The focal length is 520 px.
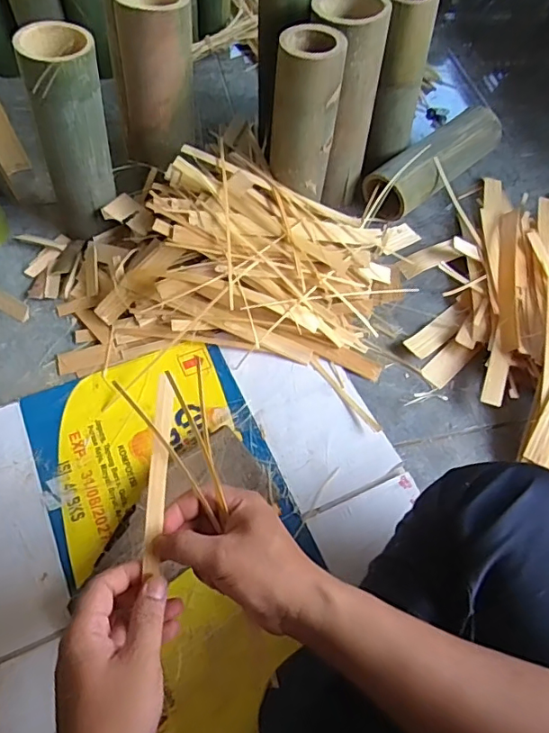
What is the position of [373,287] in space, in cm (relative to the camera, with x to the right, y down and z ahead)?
(15.0, -11.8, 78.9)

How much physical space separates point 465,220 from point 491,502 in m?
0.554

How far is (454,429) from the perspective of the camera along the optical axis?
26.61 inches

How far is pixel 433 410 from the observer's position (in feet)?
2.256

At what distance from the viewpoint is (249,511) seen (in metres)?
0.401

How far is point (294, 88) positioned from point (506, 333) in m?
0.413

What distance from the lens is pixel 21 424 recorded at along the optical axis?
24.97 inches

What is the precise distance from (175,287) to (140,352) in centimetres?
9.7

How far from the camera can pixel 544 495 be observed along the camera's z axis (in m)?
0.423

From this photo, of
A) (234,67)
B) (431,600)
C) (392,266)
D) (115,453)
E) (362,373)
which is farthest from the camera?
(234,67)

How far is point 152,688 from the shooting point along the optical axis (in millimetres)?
341

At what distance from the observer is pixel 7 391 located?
26.14 inches

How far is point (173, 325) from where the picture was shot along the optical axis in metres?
0.695

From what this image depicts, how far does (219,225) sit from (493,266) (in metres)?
0.404

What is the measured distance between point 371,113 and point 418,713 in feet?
2.419

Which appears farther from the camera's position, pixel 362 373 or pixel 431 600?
pixel 362 373

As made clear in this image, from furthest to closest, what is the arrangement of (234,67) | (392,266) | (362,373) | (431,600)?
1. (234,67)
2. (392,266)
3. (362,373)
4. (431,600)

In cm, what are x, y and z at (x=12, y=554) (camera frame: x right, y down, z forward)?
(-28.2, 20.2, 56.4)

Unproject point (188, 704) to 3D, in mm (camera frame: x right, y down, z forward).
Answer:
(-83, 326, 506)

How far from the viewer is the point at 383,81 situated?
2.471 ft

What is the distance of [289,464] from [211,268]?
0.881 ft

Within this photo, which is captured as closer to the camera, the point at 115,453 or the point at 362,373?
the point at 115,453

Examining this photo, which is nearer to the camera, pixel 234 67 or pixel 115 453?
pixel 115 453
